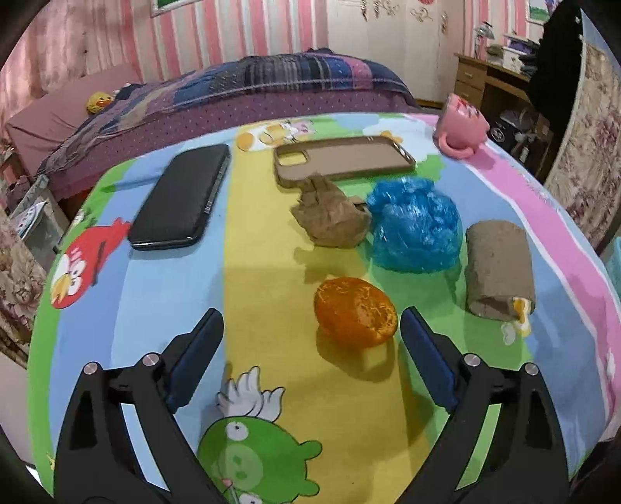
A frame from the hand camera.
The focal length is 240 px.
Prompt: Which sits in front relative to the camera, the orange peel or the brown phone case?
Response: The orange peel is closest.

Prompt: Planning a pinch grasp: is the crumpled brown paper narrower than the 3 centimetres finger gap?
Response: no

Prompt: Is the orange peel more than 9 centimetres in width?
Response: no

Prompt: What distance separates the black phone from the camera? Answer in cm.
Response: It's 20.3 centimetres away.

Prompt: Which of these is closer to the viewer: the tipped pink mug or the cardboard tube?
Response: The cardboard tube is closer to the camera.

